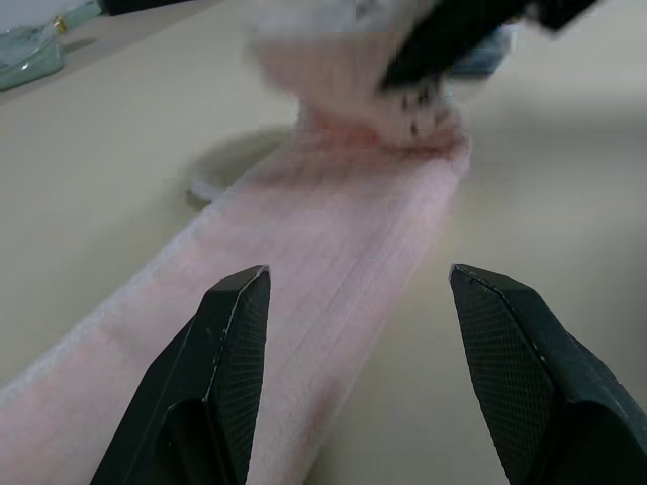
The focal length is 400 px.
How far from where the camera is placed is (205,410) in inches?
2.32

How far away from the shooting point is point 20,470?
5.21 inches

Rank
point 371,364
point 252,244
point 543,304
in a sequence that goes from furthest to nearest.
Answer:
point 252,244, point 371,364, point 543,304

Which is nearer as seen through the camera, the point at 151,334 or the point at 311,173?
the point at 151,334

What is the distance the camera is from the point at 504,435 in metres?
0.074

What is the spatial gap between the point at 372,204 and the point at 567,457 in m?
0.162

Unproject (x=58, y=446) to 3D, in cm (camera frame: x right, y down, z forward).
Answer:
(-9.2, 7.0, 13.7)

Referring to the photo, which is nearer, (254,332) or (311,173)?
(254,332)

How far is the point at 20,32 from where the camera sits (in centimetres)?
50.8

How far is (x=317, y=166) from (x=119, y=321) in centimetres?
13.8

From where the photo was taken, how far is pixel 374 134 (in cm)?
24.1

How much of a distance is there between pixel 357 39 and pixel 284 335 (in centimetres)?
12.6

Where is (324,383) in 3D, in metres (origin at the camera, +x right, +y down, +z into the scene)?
(0.000, 0.051, 0.146)

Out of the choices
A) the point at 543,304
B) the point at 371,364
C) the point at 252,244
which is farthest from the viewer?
the point at 252,244

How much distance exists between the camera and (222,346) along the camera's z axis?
0.217 ft

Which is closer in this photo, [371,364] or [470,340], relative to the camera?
[470,340]

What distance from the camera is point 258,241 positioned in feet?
0.662

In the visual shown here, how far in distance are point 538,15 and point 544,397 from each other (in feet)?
0.523

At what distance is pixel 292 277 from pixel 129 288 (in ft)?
0.253

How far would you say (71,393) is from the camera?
0.150 metres

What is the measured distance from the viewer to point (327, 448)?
130 mm

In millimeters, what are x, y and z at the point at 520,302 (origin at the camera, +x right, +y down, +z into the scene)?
(36, 11, 74)

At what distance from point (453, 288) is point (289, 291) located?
8.6 cm
